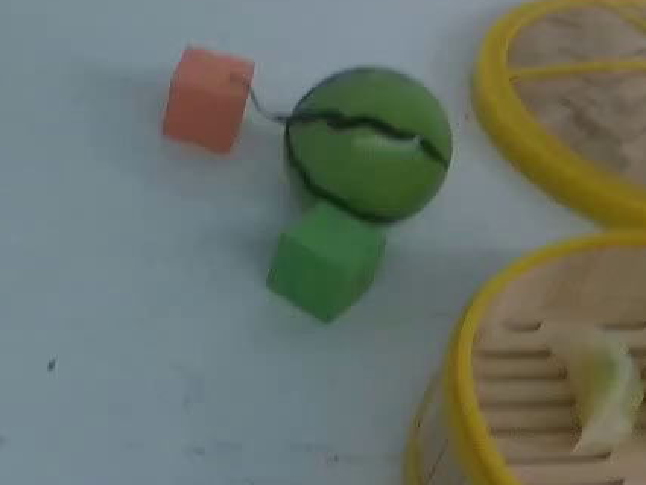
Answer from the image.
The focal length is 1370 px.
distance from camera to the surface at [253, 465]? Answer: 534 mm
Tell me how far it is between the surface at [313, 345] and the surface at [184, 11]. Answer: 257 mm
what depth is the surface at [184, 11] at Answer: 769 mm
Need depth of the surface at [190, 478] from the camera. Answer: 521 mm
How much more remote from the camera is the surface at [85, 187] than the surface at [491, 472]? Answer: 161 mm
Next, the distance between the surface at [601, 453] and the surface at [491, 472]. Answer: 80 mm
